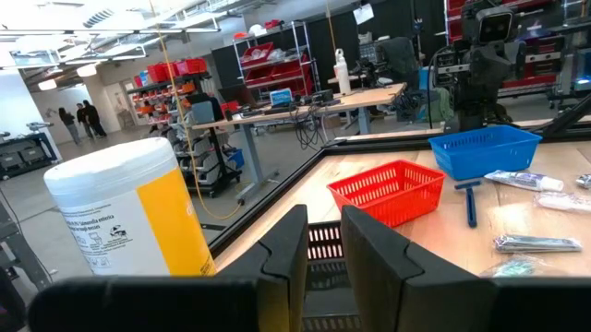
Measure point (164, 181) to point (427, 262), straight line. (Unit: centimetres)
=> 25.3 centimeters
i need the depth for point (393, 300)
(Unit: centimetres)
=> 6.2 centimeters
please estimate depth for point (274, 247)
(Unit: centimetres)
=> 7.2 centimeters
Please identify which of point (164, 181) and point (238, 180) is nearest the camera.
=> Point (164, 181)
So which is further, point (95, 104) or point (148, 70)?
=> Point (95, 104)
Guess how far point (427, 262) is from the lens. (Unit: centimetres)
=> 6.4 centimeters
What distance is there between point (393, 300) and point (238, 180) (centimetres)?
=> 340.9 centimeters
What is the direct line distance between point (95, 104) and point (148, 70) (centimetres)?
=> 225.9 centimeters
